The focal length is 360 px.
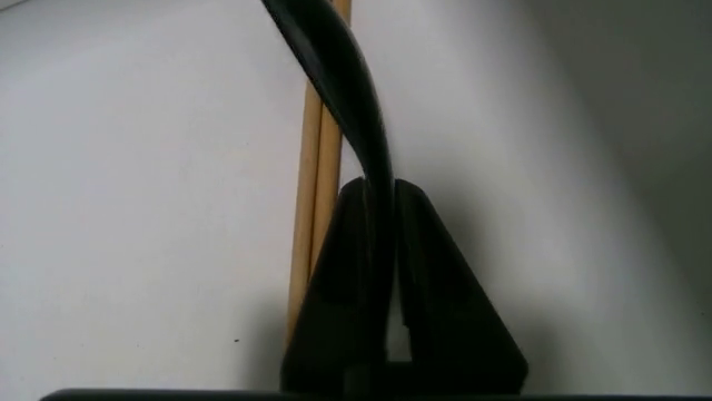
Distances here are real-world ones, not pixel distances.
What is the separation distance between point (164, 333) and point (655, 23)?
21.3 centimetres

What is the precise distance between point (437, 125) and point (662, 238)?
0.299 ft

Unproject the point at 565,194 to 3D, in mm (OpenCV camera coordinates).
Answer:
(77, -2, 133)

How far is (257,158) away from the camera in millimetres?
129

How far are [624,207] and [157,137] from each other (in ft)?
0.559

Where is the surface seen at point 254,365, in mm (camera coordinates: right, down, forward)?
(-34, 56, 122)

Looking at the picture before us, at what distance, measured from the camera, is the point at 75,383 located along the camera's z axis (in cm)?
11.9

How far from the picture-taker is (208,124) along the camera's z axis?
12.9cm

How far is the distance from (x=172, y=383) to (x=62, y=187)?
7.7cm

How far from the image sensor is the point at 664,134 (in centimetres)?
13.5

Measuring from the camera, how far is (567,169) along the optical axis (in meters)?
0.134

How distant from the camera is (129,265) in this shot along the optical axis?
124 millimetres

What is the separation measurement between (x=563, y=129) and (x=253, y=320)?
13.1 centimetres

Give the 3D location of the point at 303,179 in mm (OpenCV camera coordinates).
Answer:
(-18, -6, 124)

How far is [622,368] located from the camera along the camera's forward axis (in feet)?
0.412

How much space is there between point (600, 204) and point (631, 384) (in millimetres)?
63

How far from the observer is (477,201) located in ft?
0.433

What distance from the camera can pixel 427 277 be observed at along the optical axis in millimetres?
85
